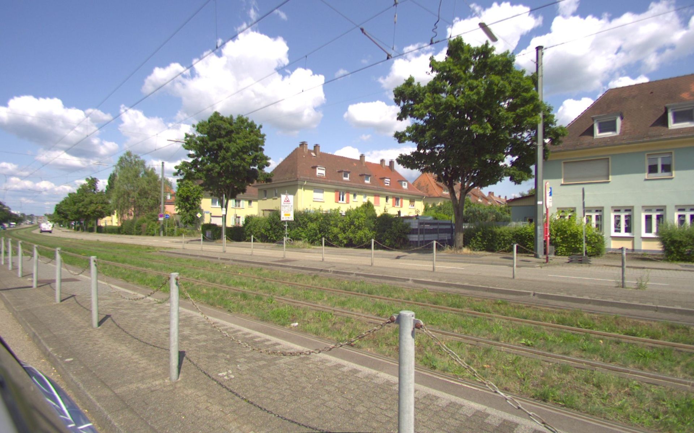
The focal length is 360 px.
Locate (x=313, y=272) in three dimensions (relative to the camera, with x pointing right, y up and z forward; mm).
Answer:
(-958, -1892, 12245)

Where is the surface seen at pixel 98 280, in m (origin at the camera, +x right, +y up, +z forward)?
(-7.10, -1.85, 10.55)

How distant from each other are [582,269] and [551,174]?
9925mm

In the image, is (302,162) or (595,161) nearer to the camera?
(595,161)

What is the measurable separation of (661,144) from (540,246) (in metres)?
9.13

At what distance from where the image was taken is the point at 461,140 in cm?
1832

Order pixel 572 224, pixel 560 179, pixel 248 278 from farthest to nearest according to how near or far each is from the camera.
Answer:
pixel 560 179
pixel 572 224
pixel 248 278

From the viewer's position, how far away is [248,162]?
104 ft

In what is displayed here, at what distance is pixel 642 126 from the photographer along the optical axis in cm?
2134

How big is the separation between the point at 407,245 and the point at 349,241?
15.0 ft

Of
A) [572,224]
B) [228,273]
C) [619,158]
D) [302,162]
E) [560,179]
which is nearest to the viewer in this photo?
[228,273]

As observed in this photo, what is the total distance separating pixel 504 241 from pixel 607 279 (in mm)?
9578

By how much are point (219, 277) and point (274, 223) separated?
70.4ft

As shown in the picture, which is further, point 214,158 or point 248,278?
point 214,158

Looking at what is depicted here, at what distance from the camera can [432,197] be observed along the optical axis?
64.0 metres

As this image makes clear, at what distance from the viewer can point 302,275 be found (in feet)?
37.6

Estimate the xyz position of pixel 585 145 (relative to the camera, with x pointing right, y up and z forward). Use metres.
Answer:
(14.81, 4.13, 21.90)

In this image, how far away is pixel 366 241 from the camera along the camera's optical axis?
25.2 m

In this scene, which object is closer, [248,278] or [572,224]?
[248,278]

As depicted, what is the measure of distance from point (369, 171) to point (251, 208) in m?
22.2

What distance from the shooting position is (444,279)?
9.91 meters

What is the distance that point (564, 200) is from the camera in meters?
22.7

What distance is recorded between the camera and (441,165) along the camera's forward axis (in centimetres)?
2000
